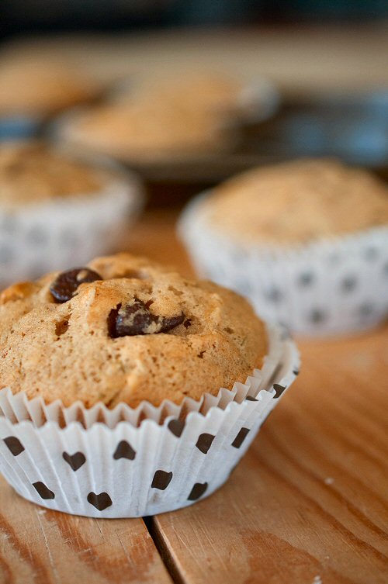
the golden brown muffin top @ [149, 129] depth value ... 16.4 inches
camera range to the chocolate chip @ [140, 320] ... 9.3 inches
